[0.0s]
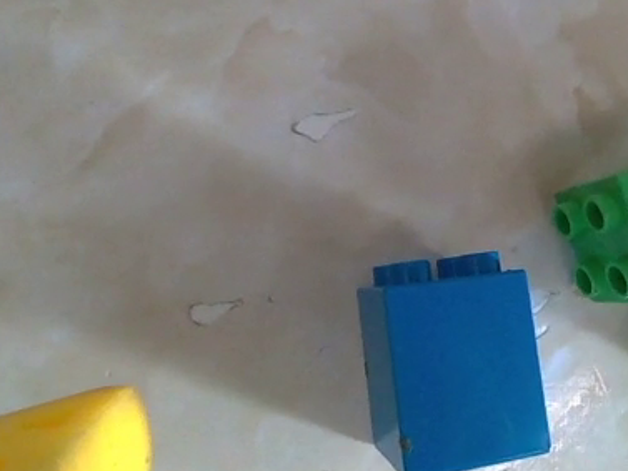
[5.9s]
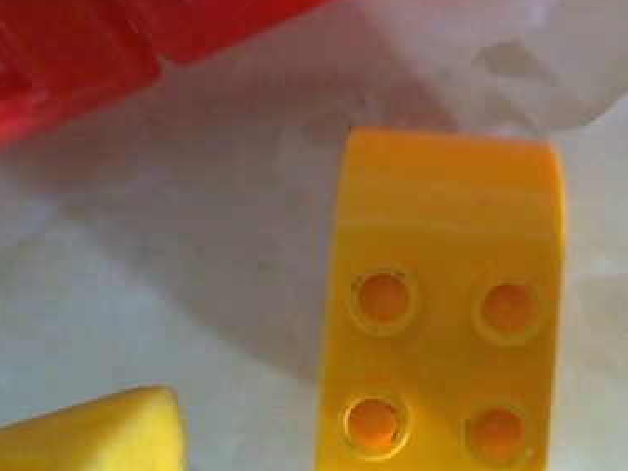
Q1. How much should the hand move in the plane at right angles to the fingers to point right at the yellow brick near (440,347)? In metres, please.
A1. 0.004 m to the right and 0.015 m up.

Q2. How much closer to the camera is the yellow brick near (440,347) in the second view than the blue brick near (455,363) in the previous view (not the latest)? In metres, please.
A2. 0.046 m.

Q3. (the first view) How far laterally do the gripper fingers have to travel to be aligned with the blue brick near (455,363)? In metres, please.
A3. 0.009 m to the right.

